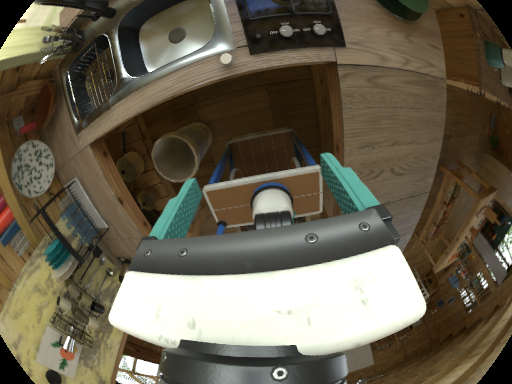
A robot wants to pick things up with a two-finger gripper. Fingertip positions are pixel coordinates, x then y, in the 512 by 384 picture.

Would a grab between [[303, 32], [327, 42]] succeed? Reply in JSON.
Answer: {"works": false, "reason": "slips"}

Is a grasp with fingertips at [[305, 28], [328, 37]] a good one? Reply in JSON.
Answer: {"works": true}

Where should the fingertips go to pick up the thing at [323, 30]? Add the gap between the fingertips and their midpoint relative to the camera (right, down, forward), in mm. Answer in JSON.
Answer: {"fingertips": [[310, 24], [324, 37]], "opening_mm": 56, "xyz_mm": [182, -472, 340]}

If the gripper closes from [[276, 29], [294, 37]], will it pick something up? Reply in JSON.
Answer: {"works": true}

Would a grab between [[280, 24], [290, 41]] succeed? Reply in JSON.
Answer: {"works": true}

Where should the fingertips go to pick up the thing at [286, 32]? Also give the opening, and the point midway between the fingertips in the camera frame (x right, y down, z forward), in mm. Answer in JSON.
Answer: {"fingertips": [[276, 29], [294, 36]], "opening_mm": 57, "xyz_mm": [85, -454, 354]}

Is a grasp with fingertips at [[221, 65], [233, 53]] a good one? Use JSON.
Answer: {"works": true}

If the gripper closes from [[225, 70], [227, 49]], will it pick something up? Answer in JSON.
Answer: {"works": true}

